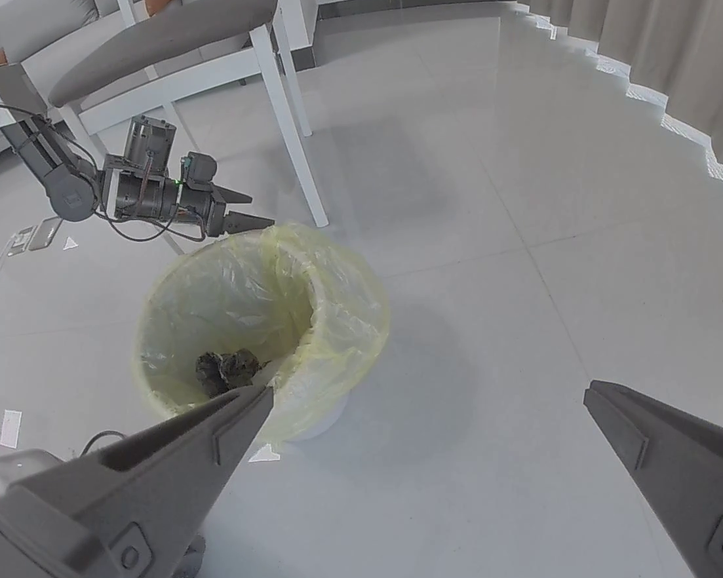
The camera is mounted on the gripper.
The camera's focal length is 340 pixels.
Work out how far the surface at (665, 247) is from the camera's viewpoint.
~533 mm
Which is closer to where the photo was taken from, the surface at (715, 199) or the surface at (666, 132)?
the surface at (715, 199)
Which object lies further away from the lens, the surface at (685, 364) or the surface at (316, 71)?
the surface at (316, 71)
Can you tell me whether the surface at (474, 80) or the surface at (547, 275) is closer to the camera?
the surface at (547, 275)
